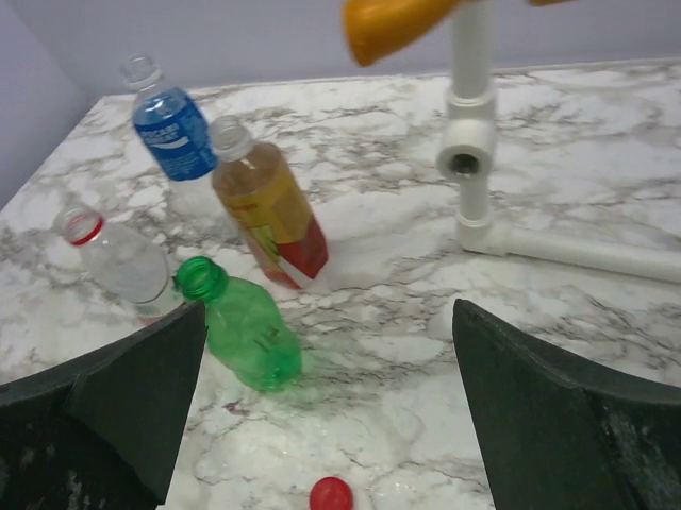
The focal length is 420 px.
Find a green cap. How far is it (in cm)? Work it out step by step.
Pixel: (202, 281)
Endpoints: (188, 259), (214, 298)
Apparent span = sqrt((214 - 188)^2 + (298 - 259)^2) = 47 px
Actual span: about 3.1 cm
Depth = focal length * actual span / apparent span = 420 * 3.1 / 47 = 27.7 cm
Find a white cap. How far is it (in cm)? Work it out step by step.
Pixel: (140, 71)
Endpoints: (133, 55), (148, 86)
Apparent span = sqrt((148 - 133)^2 + (86 - 55)^2) = 34 px
Actual span: about 2.8 cm
Depth = focal length * actual span / apparent span = 420 * 2.8 / 34 = 34.6 cm
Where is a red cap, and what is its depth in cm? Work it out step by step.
Pixel: (332, 494)
Endpoints: (311, 493), (351, 493)
Apparent span = 351 - 311 = 40 px
Actual span: about 3.0 cm
Depth = focal length * actual span / apparent span = 420 * 3.0 / 40 = 31.5 cm
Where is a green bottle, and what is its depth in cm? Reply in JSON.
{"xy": [249, 339], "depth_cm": 29.9}
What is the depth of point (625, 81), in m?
0.503
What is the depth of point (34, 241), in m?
0.581
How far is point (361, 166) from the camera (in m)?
0.519
